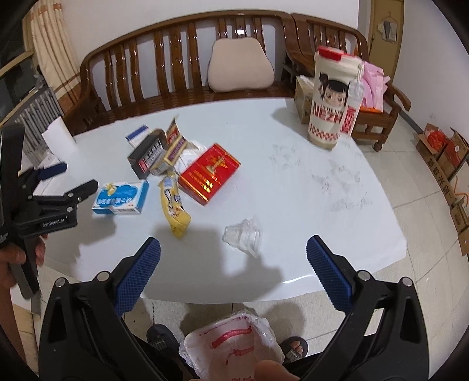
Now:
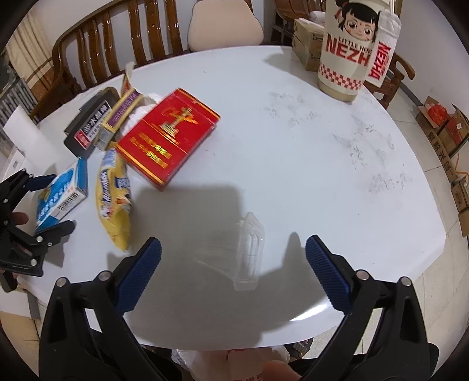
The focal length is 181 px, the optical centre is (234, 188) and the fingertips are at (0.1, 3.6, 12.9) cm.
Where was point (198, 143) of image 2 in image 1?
[227, 179]
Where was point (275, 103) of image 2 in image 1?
[275, 153]
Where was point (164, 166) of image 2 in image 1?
[208, 191]
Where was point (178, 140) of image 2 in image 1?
[216, 177]
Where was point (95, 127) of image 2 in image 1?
[152, 157]
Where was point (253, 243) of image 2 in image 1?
[256, 235]
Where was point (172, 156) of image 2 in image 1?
[213, 186]
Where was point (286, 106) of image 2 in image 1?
[282, 155]
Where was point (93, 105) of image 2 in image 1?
[150, 142]
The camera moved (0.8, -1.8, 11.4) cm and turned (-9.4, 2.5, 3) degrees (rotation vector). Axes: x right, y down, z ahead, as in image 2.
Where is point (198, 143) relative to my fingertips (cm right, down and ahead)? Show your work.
In image 1: (227, 179)
Lens distortion: small
Without the rotation = (227, 179) rotated by (9.4, -2.5, -3) degrees = (218, 149)
Shift in x = 218 - 198 = 20 px
Pixels from centre = 218 - 234 = -16 px
Depth = (focal length · move right - pixels from centre · move ahead) / shift = (181 · 0.8 - (-16) · 11.4) / 20 = (144.8 - (-182.4)) / 20 = 327.2 / 20 = 16.4 cm
Right of the camera ≈ -3.4 cm
Down from the camera ≈ -4.2 cm
From the fingertips = (right, down, depth) - fingertips = (-3.4, -4.2, 16.4) - (0.1, 3.6, 12.9) = (-3.5, -7.8, 3.5) cm
If I closed now, would that point be between the fingertips? no
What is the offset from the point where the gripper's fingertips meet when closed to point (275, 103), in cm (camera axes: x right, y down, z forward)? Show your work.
In image 1: (275, 153)
Lens distortion: too large to triangulate
Depth by eye ≈ 19.8 cm
Right of the camera ≈ 4.9 cm
Down from the camera ≈ -10.2 cm
From the fingertips = (right, down, depth) - fingertips = (4.9, -10.2, 19.8) - (0.1, 3.6, 12.9) = (4.8, -13.8, 6.9) cm
If I closed now, would that point be between the fingertips? no
